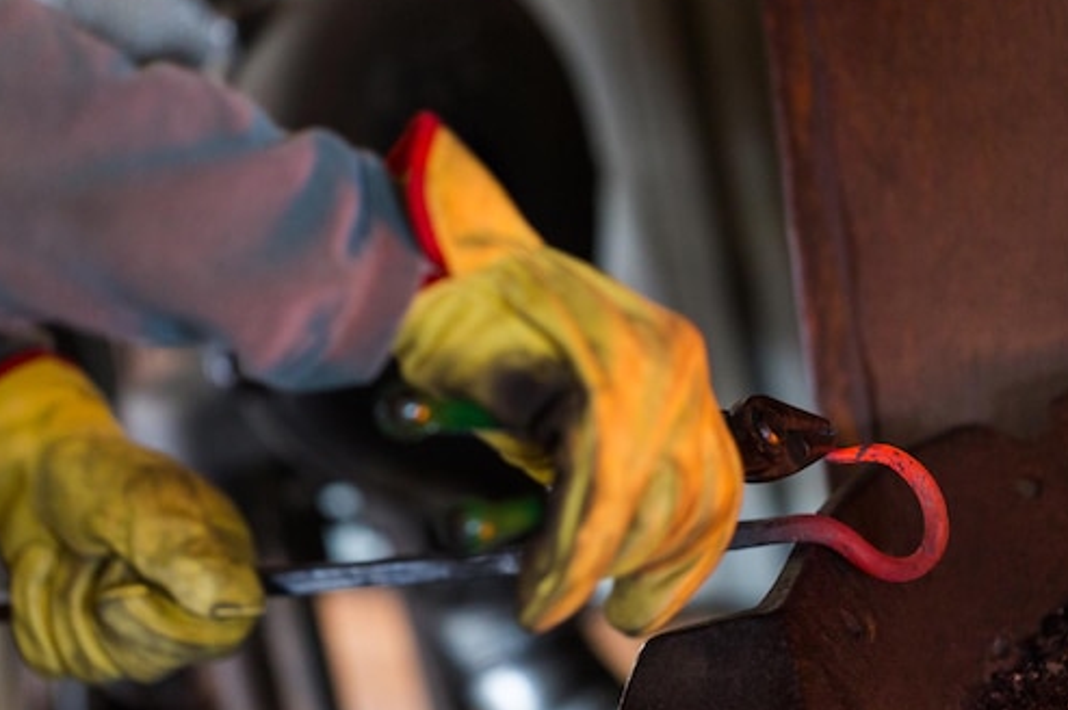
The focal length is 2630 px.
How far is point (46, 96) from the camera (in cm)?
98.4
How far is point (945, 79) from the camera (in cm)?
123.0
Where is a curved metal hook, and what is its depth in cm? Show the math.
Pixel: (854, 537)
Edge pixels: (733, 535), (947, 511)
Apparent size = √((947 - 733)² + (535 - 511)²) = 215 px
True size ≈ 9.0 cm
Distance from the camera = focal length · true size / apparent size = 2630 · 9.0 / 215 = 110.1 cm
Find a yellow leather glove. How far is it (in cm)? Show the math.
Pixel: (568, 397)
Edge pixels: (412, 128), (689, 596)
Apparent size = √((689 - 412)² + (596 - 128)²) = 544 px
True size ≈ 22.1 cm
Distance from the camera = focal length · true size / apparent size = 2630 · 22.1 / 544 = 106.8 cm
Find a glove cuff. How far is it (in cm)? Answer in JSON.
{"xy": [5, 431], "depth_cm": 136.6}
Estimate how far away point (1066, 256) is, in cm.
122.8
